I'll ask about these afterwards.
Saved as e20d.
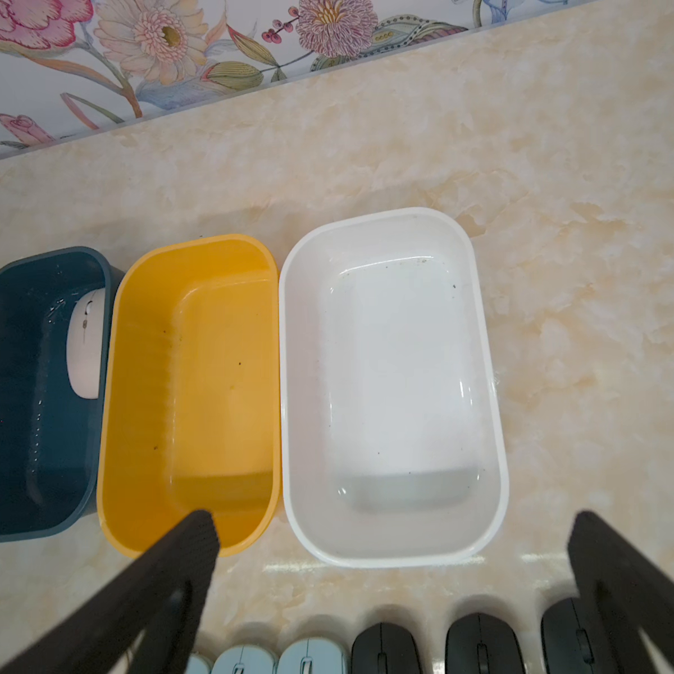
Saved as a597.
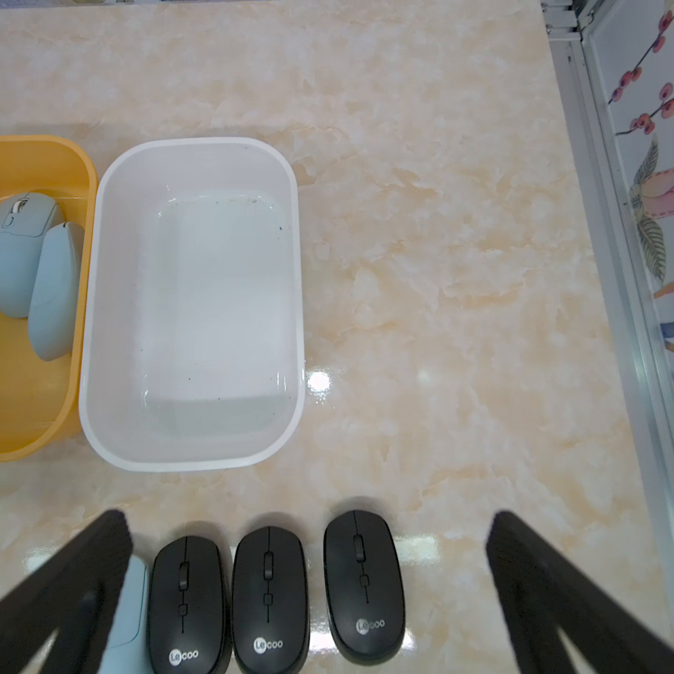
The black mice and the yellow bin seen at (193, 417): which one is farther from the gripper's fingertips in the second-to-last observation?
yellow bin
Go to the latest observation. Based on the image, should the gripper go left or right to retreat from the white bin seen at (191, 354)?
right
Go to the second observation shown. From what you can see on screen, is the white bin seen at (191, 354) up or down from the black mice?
up
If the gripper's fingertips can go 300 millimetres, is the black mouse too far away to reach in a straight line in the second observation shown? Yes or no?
no
